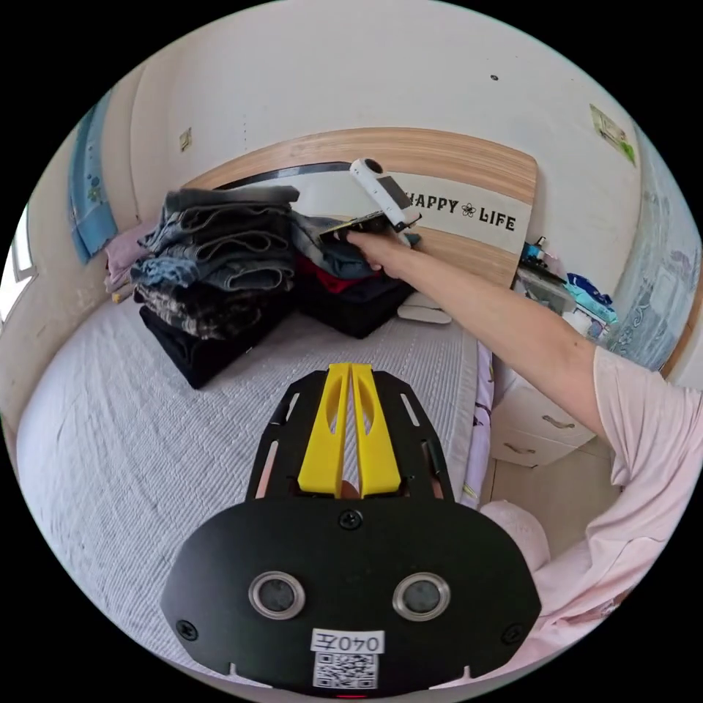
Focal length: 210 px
For this image, is point (x=345, y=266) less than 580 millimeters away from the camera?
A. Yes
B. No
=> A
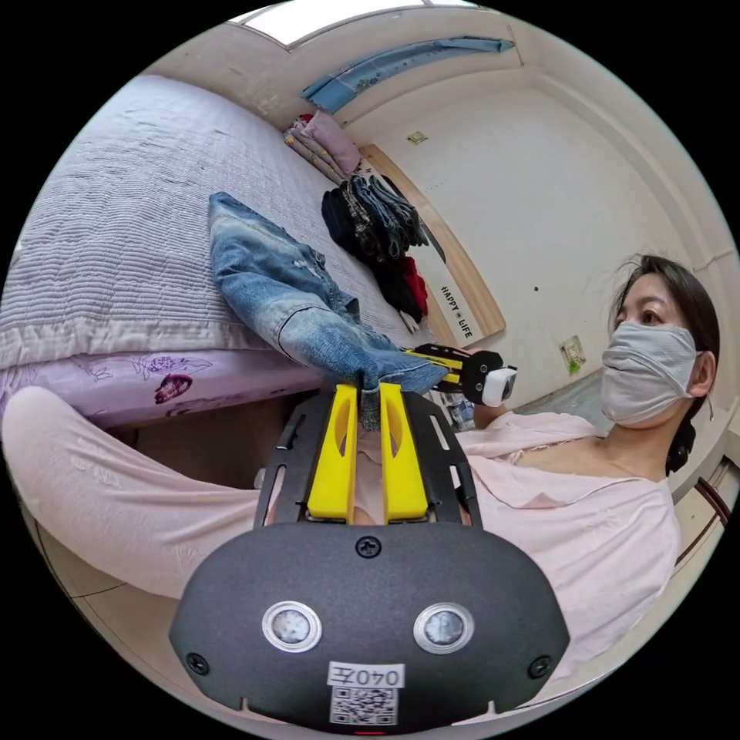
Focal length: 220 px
For this image, is point (x=408, y=471) less than 200 millimeters away from the camera?
A. No
B. Yes
=> B
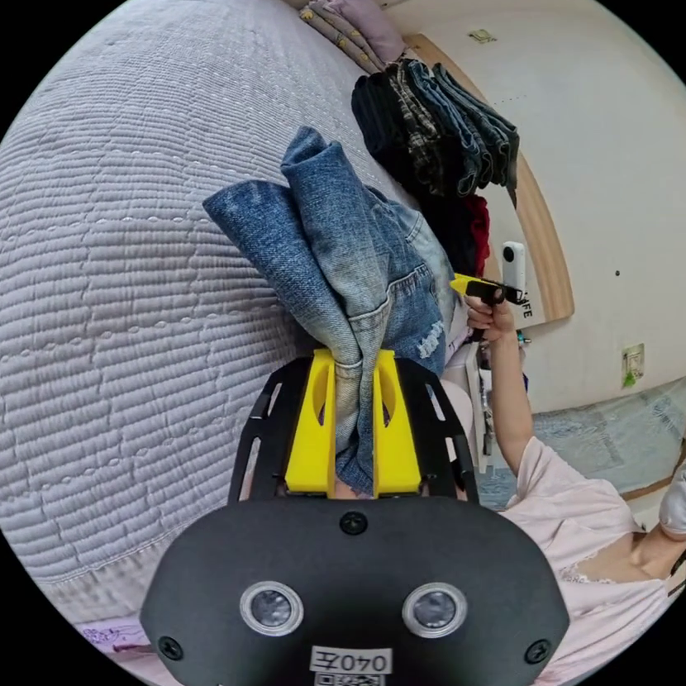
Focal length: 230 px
For this image, is point (x=510, y=157) less than 190 millimeters away from the camera?
A. Yes
B. No
=> B
